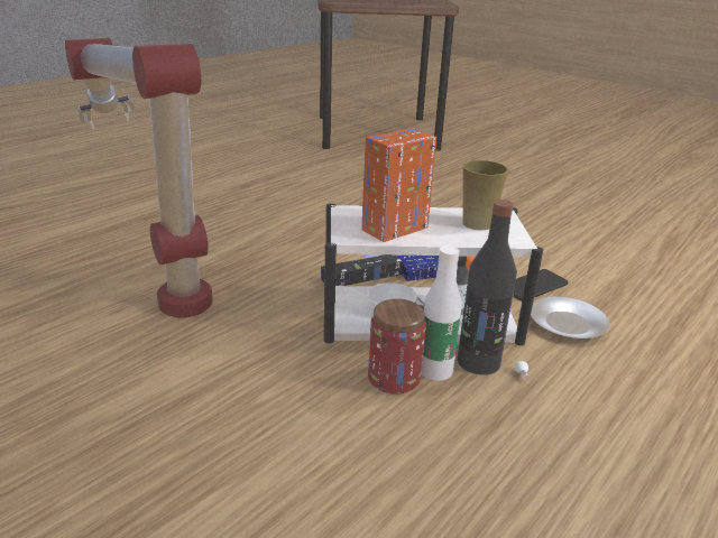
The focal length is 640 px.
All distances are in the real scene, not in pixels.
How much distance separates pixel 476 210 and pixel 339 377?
1.236 feet

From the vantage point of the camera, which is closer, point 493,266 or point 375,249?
point 493,266

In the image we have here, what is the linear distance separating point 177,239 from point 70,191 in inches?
30.32

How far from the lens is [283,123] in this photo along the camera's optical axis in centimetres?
239.6

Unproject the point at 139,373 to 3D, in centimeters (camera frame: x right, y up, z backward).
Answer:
(-36.4, -17.4, -105.7)

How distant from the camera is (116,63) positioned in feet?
3.65

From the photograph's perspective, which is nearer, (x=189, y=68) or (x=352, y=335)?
(x=189, y=68)

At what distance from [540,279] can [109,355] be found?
0.88m

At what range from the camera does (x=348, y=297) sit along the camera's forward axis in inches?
49.86

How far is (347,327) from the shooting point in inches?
46.11

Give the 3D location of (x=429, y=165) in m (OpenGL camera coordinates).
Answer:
(0.119, 0.176, -1.079)

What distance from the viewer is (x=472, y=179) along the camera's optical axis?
109.7 centimetres

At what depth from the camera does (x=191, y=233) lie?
115.7 centimetres

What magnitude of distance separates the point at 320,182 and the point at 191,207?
2.534ft

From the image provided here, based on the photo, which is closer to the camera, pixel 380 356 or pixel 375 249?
pixel 380 356

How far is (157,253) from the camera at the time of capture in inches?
46.03

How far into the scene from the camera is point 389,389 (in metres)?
1.02
